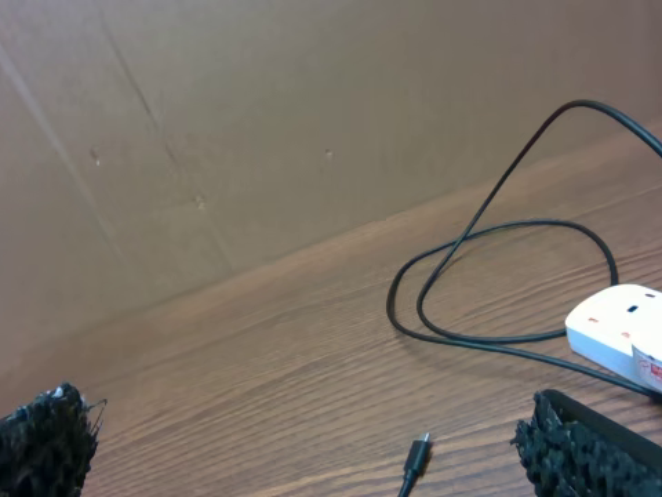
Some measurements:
**Question:** Range to pixel (568, 32)?
**Answer:** 0.552 m, roughly.

**Question:** Depth to pixel (42, 76), please.
**Answer:** Approximately 0.549 m.

**Question:** Depth-wise, which is further back, pixel (218, 258) or pixel (68, 44)?
**Answer:** Farther: pixel (218, 258)

**Question:** Tell me if pixel (389, 425) is farther away than pixel (22, 245). Yes or no?
**Answer:** no

**Question:** From where this photo was taken, how far away is pixel (473, 148)?
**Answer:** Pixel (473, 148) sits about 0.606 m away.

